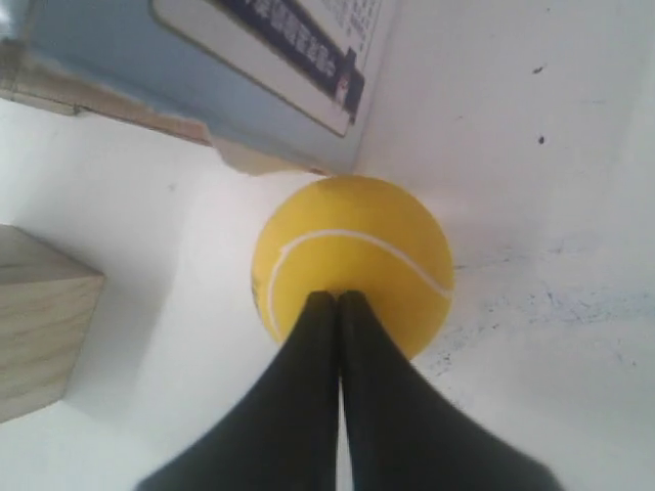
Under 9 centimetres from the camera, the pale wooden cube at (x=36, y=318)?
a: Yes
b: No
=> b: No
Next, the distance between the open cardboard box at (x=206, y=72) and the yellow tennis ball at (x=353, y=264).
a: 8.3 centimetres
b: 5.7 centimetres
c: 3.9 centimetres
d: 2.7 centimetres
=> b: 5.7 centimetres
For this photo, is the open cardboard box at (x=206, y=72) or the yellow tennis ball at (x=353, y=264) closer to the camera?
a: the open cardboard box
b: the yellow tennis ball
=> a: the open cardboard box
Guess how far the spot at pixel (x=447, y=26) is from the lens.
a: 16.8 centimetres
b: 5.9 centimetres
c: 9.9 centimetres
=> a: 16.8 centimetres
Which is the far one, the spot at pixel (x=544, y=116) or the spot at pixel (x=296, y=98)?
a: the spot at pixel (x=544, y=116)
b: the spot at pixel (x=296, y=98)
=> a: the spot at pixel (x=544, y=116)
